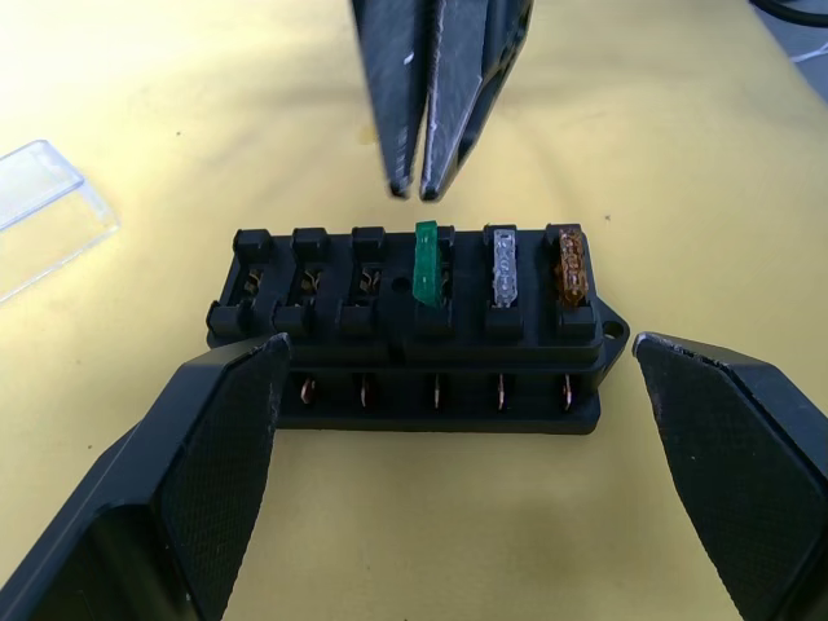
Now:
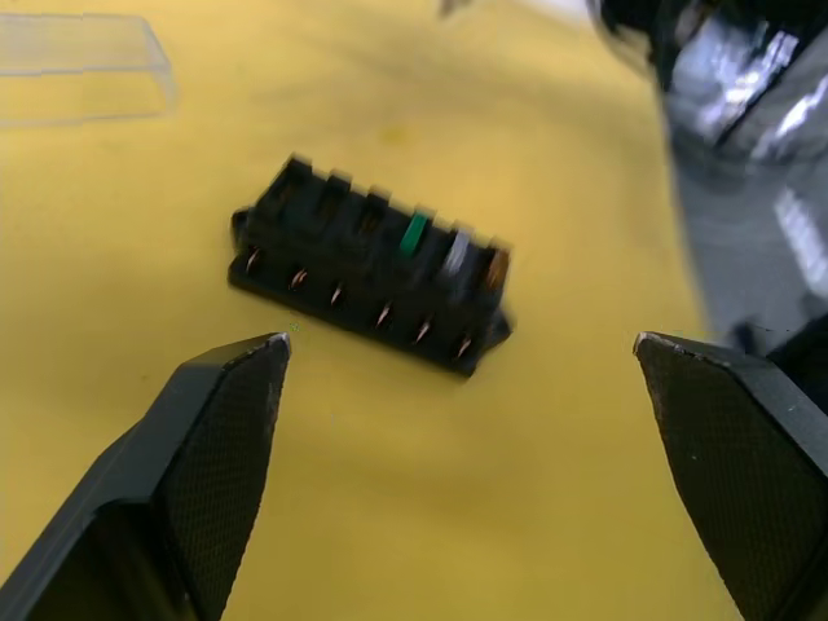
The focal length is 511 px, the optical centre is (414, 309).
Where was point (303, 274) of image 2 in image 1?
[311, 384]
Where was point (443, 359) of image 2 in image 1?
[549, 413]
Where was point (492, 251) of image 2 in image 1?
[555, 239]
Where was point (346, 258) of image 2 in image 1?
[354, 341]
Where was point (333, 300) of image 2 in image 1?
[363, 401]
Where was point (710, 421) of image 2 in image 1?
on the gripper
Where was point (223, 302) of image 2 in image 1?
hidden
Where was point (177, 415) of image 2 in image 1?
on the gripper
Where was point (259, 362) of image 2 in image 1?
on the gripper
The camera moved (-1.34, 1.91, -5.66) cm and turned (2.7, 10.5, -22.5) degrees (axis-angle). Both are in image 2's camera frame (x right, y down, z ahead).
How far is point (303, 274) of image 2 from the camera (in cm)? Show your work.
In image 1: (311, 384)
Lens distortion: small
With the camera's turn undone = (311, 384) rotated by (-2.7, -10.5, 22.5) degrees = (182, 346)
Shift in x = 182 - 303 = -121 px
Pixels from centre = 182 - 414 = -232 px
Depth = (focal length × move right - pixels from centre × move ahead) / shift = (511 × (-1.34) - (-232) × (-5.66)) / (-121) = (-684.74 - 1313.12) / (-121) = -1997.86 / (-121) = 16.5 cm
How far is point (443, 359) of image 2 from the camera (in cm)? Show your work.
In image 1: (549, 413)
Lens distortion: small
With the camera's turn undone = (549, 413) rotated by (-2.7, -10.5, 22.5) degrees = (402, 461)
Shift in y = 461 - 359 = 102 px
Pixels from centre = 461 - 309 = 152 px
Depth = (focal length × move down - pixels from centre × move ahead) / shift = (511 × 1.91 - 152 × (-5.66)) / 102 = (976.01 - (-860.32)) / 102 = 1836.33 / 102 = 18.0 cm
